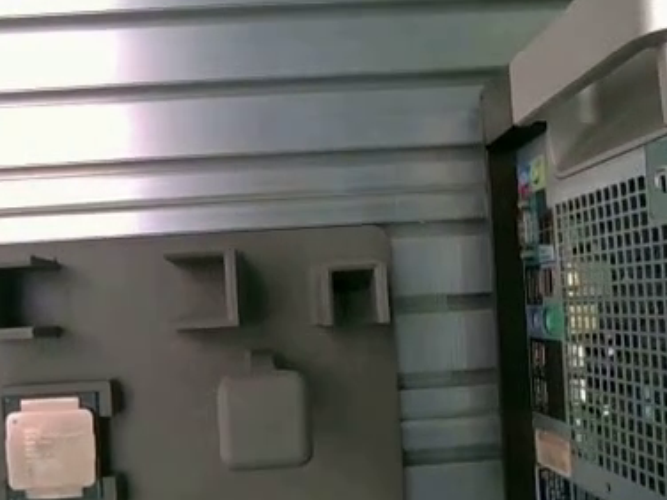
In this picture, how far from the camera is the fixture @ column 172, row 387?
35.0 cm
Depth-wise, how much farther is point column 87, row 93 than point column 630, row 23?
13.5 cm
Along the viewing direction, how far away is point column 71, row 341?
34.7 cm
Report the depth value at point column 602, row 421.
28.7 cm
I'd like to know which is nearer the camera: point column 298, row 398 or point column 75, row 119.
Point column 298, row 398
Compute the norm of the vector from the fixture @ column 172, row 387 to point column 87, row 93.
16.0 cm
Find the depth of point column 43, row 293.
34.8 cm
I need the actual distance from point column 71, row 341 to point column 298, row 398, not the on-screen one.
17.7 cm
